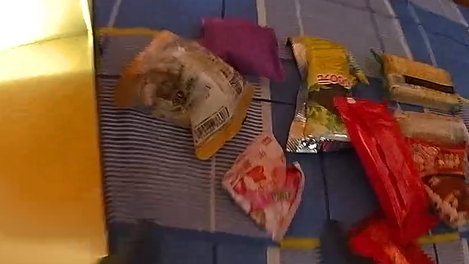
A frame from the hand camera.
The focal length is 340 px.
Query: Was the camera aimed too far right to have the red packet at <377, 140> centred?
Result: no
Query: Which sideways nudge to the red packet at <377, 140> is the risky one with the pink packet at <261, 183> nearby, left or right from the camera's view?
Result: left
